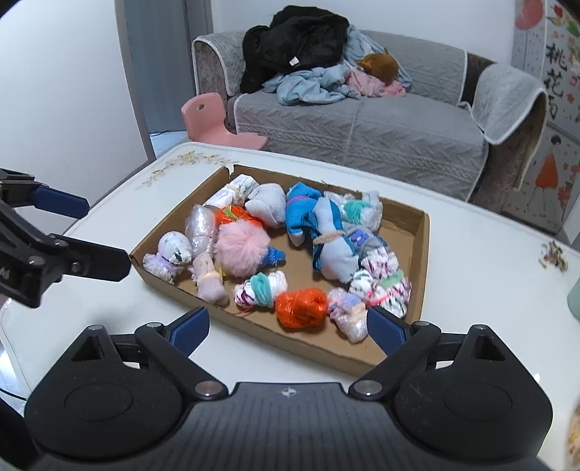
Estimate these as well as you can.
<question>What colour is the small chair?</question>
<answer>Pink</answer>
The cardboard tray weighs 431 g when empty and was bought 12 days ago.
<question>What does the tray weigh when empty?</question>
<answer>The tray weighs 431 g when empty.</answer>
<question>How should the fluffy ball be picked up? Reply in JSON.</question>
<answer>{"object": "fluffy ball", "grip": "gentle", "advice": "close the jaws slowly and avoid pulling the fibres"}</answer>
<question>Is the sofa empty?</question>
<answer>No, there are clothes piled on it.</answer>
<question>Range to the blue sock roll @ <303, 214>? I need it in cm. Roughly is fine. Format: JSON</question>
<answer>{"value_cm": 27}</answer>
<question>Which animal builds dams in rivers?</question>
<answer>The beaver</answer>
